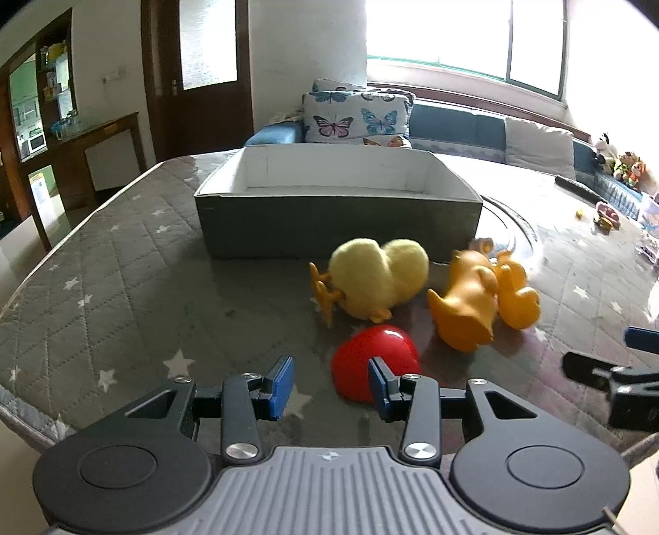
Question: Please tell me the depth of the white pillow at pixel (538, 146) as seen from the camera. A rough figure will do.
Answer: It's roughly 1.58 meters from the lens.

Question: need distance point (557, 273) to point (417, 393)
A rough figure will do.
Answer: roughly 0.33 meters

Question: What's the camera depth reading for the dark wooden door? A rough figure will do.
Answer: Close to 1.90 meters.

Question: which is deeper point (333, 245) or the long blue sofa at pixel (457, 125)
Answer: That's the long blue sofa at pixel (457, 125).

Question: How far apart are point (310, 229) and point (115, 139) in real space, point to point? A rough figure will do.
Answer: They're about 2.63 meters apart.

